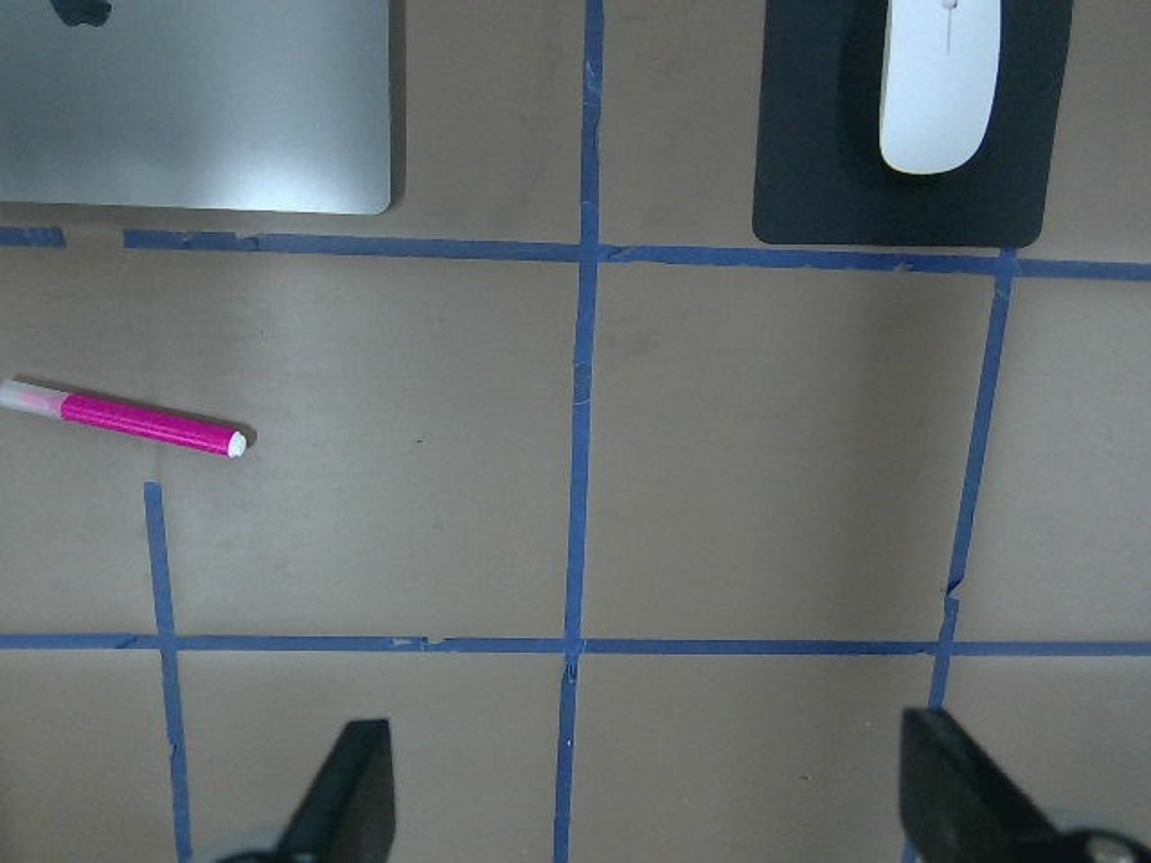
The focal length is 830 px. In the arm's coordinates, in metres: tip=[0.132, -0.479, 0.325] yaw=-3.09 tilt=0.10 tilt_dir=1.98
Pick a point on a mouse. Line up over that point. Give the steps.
Mouse: at (939, 83)
Going straight down, the gripper lands at: (581, 425)
Error right in the image ≈ 0.187 m
Error up in the image ≈ 0.181 m
Image right, in the arm's axes = (cos(yaw), sin(yaw)) = (cos(-3.09), sin(-3.09)) = (-0.999, -0.052)
Image up, in the arm's axes = (-sin(yaw), cos(yaw)) = (0.052, -0.999)
Move = error right × image right + error up × image up = 0.187 × (-0.999, -0.052) + 0.181 × (0.052, -0.999) = (-0.177, -0.191) m
Target = tip + move = (0.132, -0.479) + (-0.177, -0.191) = (-0.045, -0.670) m
Length of the move = √((-0.177)² + (-0.191)²) = 0.260 m
Already lined up (within 0.02 m)? 0.260 ≥ 0.02, so no
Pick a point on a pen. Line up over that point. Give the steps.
Pen: at (124, 416)
Going straight down, the gripper lands at: (581, 425)
Error right in the image ≈ -0.254 m
Error up in the image ≈ 0.013 m
Image right, in the arm's axes = (cos(yaw), sin(yaw)) = (cos(-3.09), sin(-3.09)) = (-0.999, -0.052)
Image up, in the arm's axes = (-sin(yaw), cos(yaw)) = (0.052, -0.999)
Move = error right × image right + error up × image up = -0.254 × (-0.999, -0.052) + 0.013 × (0.052, -0.999) = (0.254, 0.000) m
Target = tip + move = (0.132, -0.479) + (0.254, 0.000) = (0.386, -0.479) m
Length of the move = √(0.254² + 0.000²) = 0.254 m
Already lined up (within 0.02 m)? 0.254 ≥ 0.02, so no
